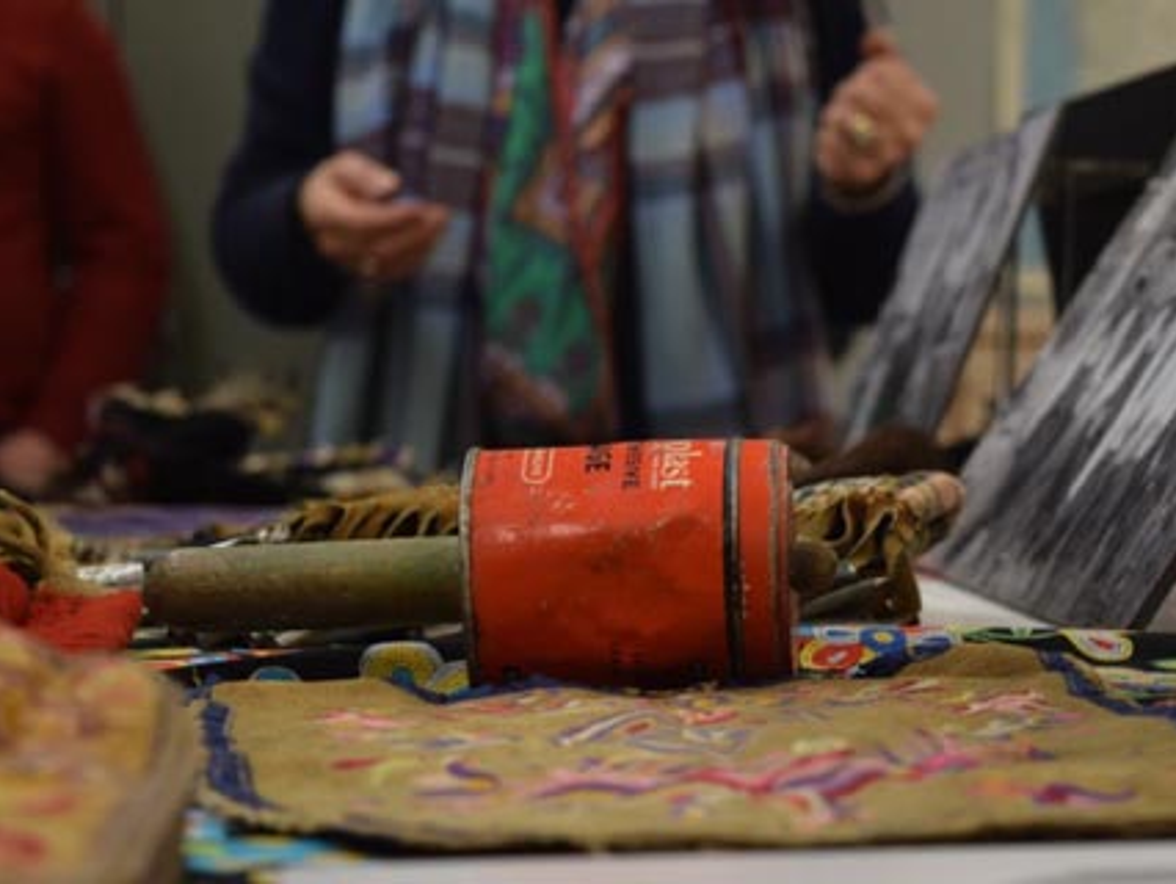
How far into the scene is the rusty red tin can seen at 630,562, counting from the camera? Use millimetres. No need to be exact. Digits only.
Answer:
1080
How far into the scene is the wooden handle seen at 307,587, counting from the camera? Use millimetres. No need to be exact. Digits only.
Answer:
1159
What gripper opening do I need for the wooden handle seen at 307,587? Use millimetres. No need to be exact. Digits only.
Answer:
32
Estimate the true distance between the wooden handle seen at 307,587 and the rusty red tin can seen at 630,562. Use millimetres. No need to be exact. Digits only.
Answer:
153
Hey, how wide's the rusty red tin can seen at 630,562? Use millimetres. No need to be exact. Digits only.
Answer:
88
